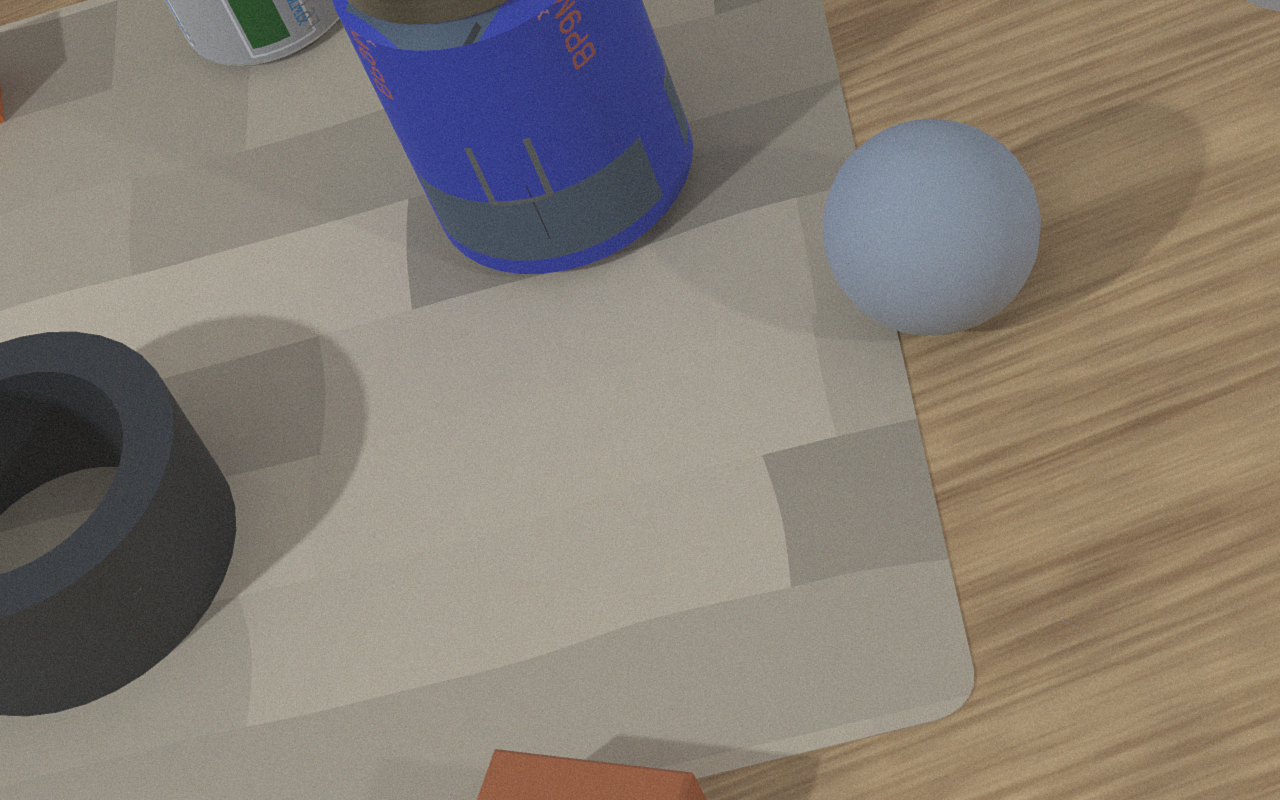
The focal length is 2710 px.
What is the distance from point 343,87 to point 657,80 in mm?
153

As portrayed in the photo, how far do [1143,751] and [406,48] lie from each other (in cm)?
28.5

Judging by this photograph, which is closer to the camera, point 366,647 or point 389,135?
point 366,647

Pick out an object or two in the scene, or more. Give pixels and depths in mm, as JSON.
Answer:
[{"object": "ball", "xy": [931, 227], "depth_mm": 746}]

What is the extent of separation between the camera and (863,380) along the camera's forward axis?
79.0cm

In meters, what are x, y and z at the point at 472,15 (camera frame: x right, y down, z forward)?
(-0.047, -0.109, 0.766)

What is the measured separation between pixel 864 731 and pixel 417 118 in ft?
0.75

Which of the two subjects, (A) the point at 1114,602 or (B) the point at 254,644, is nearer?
(A) the point at 1114,602

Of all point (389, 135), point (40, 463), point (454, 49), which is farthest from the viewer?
point (389, 135)

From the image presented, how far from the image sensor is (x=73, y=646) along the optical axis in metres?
0.78

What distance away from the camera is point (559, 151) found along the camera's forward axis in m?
0.81

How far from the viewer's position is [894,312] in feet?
2.50

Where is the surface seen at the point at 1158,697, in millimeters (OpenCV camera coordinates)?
(134, 77, 698)

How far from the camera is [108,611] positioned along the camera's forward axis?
77.3 cm

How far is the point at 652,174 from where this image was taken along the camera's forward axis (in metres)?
0.83

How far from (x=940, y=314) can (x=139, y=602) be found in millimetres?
243

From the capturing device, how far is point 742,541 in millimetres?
765

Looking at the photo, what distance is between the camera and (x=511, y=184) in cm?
81.3
